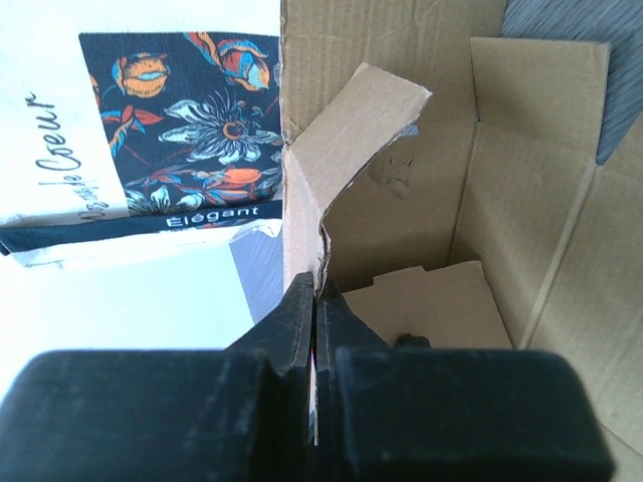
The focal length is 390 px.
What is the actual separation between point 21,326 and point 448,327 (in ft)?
2.379

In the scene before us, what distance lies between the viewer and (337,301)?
11.7 cm

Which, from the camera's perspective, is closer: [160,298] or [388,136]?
[388,136]

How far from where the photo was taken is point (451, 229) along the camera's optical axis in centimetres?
20.9

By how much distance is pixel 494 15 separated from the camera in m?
0.165

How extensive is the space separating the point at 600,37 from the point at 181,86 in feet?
0.662

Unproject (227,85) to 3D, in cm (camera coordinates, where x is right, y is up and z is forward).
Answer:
(-5.8, 9.4, 23.9)

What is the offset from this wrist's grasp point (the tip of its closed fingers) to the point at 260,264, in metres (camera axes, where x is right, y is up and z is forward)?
(-0.089, -0.017, 0.432)

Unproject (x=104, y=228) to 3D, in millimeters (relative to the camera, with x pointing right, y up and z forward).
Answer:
(-190, 11, 341)

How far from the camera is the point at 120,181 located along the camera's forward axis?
27.8cm

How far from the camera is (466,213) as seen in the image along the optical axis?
0.665 feet

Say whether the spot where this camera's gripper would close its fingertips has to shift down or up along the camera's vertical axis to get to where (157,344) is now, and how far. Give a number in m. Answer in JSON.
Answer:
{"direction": "down", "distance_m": 0.168}

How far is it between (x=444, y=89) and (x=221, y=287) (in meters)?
0.668

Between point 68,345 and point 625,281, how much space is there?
2.494ft

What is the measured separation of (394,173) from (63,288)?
28.04 inches

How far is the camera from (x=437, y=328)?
0.642 ft

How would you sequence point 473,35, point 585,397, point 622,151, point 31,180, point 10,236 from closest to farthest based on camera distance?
point 585,397 < point 622,151 < point 473,35 < point 31,180 < point 10,236

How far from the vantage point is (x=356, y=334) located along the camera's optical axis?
9.1cm

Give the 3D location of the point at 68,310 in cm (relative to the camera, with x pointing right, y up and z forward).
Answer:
(-44.0, -12.1, 67.3)

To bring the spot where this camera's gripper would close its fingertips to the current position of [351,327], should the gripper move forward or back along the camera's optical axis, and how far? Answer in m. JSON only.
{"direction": "back", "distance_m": 0.054}

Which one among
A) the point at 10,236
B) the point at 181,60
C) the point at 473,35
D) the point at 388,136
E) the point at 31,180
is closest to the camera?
the point at 388,136

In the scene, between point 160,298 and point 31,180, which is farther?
point 160,298

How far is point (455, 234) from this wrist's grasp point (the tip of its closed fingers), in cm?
9.9

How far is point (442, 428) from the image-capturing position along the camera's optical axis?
31 millimetres

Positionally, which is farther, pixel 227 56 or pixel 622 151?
pixel 227 56

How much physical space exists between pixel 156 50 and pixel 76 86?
0.045 metres

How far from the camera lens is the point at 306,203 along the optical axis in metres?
0.125
